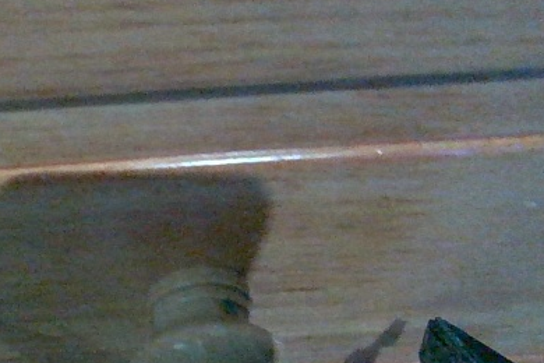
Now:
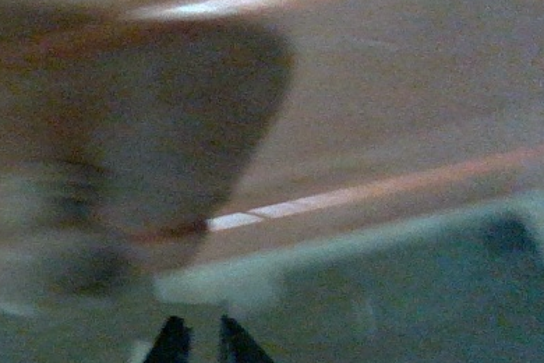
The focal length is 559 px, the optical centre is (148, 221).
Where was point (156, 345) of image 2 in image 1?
on the gripper
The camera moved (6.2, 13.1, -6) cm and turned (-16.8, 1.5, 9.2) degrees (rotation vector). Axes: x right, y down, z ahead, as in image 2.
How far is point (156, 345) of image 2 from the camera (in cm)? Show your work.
In image 1: it moves with the camera, so can't triangulate
Depth ~ 8.7 cm
